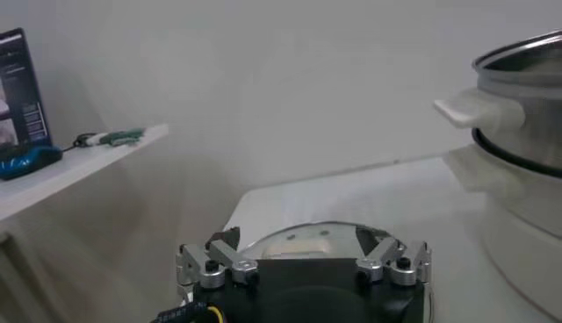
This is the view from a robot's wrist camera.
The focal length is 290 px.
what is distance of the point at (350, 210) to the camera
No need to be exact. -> 51 cm
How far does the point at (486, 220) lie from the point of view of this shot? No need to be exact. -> 32 cm
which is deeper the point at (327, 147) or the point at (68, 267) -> the point at (68, 267)
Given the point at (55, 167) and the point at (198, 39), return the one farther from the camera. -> the point at (198, 39)
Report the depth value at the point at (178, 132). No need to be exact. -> 70 cm
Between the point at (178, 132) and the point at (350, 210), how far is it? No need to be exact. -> 45 cm
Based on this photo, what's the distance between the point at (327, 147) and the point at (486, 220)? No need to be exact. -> 37 cm
